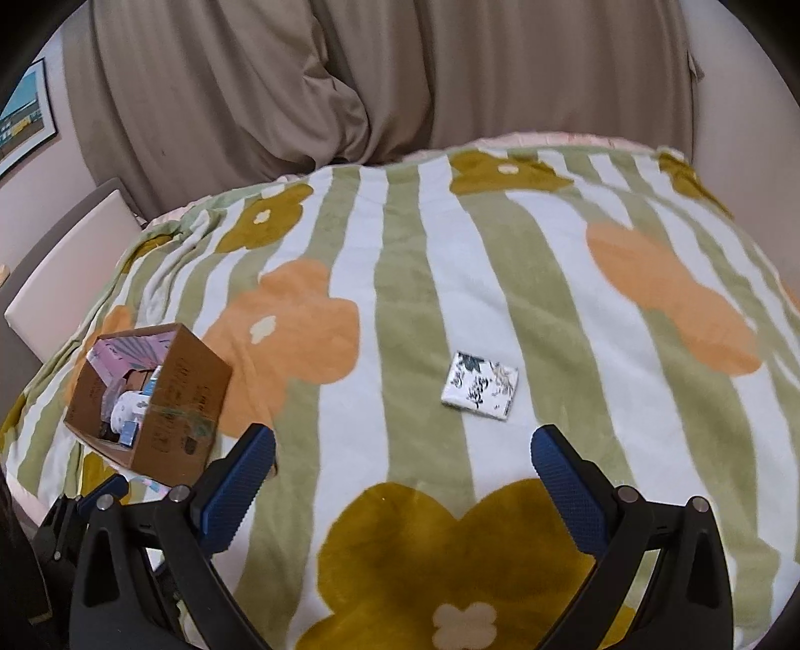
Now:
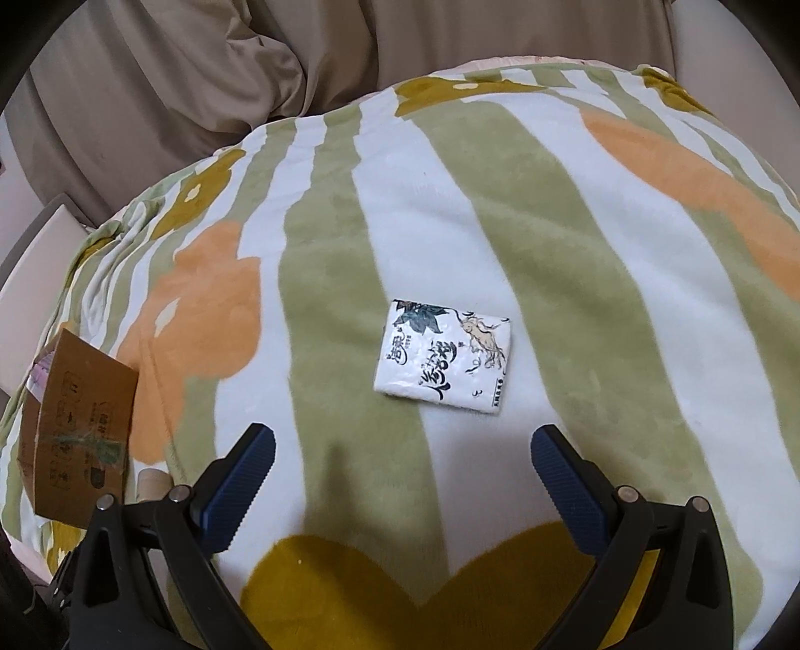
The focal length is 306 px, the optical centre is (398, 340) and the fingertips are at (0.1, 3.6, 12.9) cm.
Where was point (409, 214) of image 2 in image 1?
[465, 295]
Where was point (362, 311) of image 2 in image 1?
[432, 353]
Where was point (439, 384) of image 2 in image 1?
[477, 400]
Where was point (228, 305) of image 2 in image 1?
[329, 333]
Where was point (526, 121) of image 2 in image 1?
[548, 236]
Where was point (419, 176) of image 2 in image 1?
[475, 271]
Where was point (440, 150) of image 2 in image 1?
[489, 251]
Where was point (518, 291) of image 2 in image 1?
[525, 353]
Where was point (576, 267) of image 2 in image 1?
[560, 342]
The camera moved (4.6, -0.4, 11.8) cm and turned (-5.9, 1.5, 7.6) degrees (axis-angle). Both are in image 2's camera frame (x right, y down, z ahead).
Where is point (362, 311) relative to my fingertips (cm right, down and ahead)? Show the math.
Match in image 1: (432, 353)
Lens distortion: small
Without the rotation = (432, 353) rotated by (5.9, -1.5, -7.6) degrees = (423, 317)
Parallax in x = 423 − 362 = 61 px
Pixels from centre = 423 − 398 = 25 px
Depth = (focal length × move right − pixels from centre × move ahead) / parallax = (306 × 4.6 − 25 × 11.8) / 61 = (1407.6 − 295) / 61 = 1112.6 / 61 = 18.2 cm
Right of the camera = (x − centre x) × depth / focal length = (362 − 398) × 18.2 / 306 = -2.1 cm
Down from the camera = (y − centre y) × depth / focal length = (311 − 340) × 18.2 / 306 = -1.7 cm
From the fingertips = (right, down, depth) − fingertips = (-2.1, -1.7, 18.2) − (0.1, 3.6, 12.9) = (-2.2, -5.3, 5.3) cm
Between the fingers? no
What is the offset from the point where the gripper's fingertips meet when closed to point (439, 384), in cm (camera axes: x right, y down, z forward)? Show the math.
Match in image 1: (477, 400)
Lens distortion: too large to triangulate
Depth by eye ≈ 13.9 cm
Right of the camera = (x − centre x) × depth / focal length = (439 − 398) × 13.9 / 306 = 1.9 cm
Down from the camera = (y − centre y) × depth / focal length = (384 − 340) × 13.9 / 306 = 2.0 cm
From the fingertips = (right, down, depth) − fingertips = (1.9, 2.0, 13.9) − (0.1, 3.6, 12.9) = (1.8, -1.6, 1.0) cm
Between the fingers? maybe
